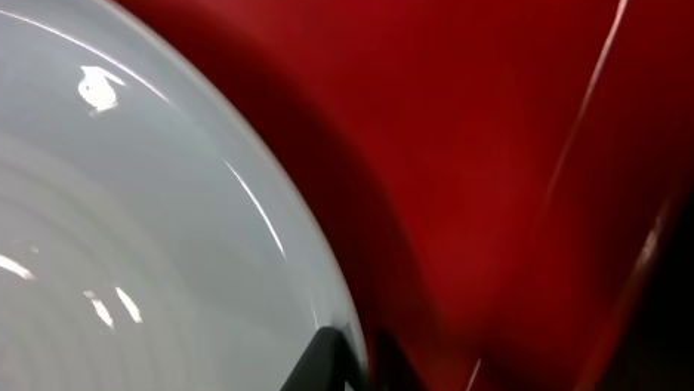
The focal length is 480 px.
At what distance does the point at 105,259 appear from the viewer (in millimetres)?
97

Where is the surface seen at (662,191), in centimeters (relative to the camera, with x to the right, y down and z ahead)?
(5.9, -0.1, 8.8)

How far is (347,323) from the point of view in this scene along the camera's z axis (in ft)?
0.304

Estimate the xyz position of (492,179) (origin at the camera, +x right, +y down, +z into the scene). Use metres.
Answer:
(0.028, -0.003, 0.092)

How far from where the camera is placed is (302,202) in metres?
0.090

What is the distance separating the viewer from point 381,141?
9.0 centimetres

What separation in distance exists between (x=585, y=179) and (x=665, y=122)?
0.017 meters

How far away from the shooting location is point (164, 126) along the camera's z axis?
90 millimetres

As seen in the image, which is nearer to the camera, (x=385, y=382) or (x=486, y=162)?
(x=385, y=382)

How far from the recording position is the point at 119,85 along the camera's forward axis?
8.8 centimetres

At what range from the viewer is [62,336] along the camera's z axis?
102mm

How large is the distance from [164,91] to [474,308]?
0.074m

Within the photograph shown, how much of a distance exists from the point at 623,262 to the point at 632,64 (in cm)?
3.8

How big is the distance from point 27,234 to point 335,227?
2.45 inches

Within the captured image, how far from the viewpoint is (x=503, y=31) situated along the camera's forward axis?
0.084m

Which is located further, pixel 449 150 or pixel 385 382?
pixel 449 150

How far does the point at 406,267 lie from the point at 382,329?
0.014 meters

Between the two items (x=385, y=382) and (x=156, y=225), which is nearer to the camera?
(x=385, y=382)

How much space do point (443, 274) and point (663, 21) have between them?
6.1cm

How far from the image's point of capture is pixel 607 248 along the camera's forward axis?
0.303 ft

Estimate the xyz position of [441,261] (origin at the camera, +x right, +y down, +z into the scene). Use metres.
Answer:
(0.019, 0.013, 0.098)
